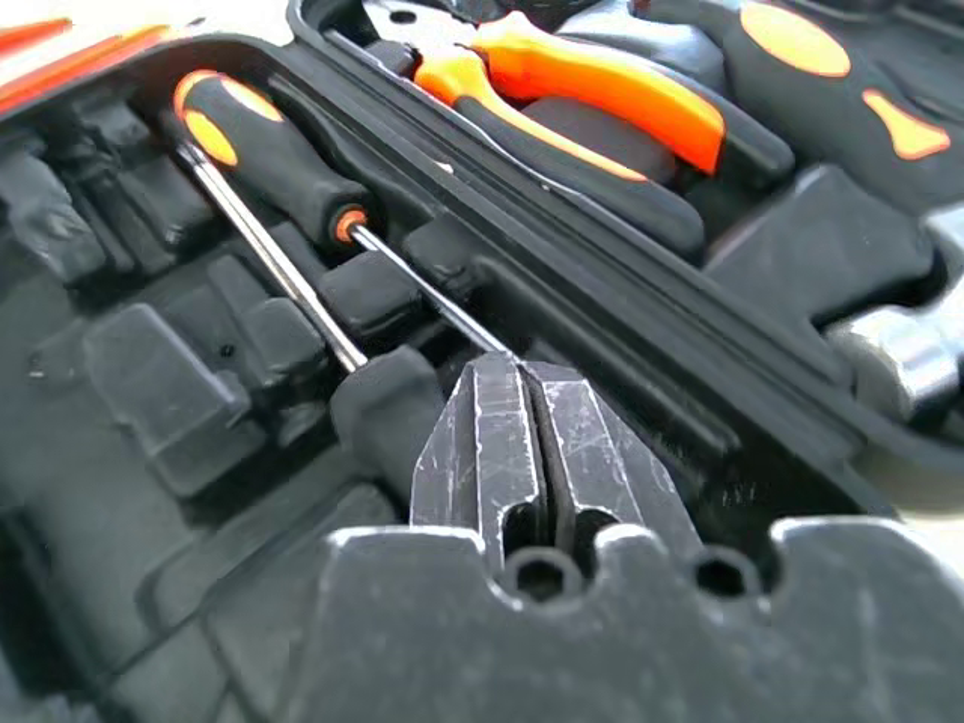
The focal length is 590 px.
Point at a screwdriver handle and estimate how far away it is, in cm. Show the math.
Location: (232, 121)
Opposite edges: (246, 183), (296, 128)
Apparent size = sqrt((296 - 246)^2 + (183 - 128)^2) = 74 px
Actual size: about 2.1 cm
Distance from the camera = focal length * actual size / apparent size = 590 * 2.1 / 74 = 16.7 cm
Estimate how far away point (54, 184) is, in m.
0.163
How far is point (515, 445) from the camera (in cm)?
7.2
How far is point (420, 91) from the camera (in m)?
0.160
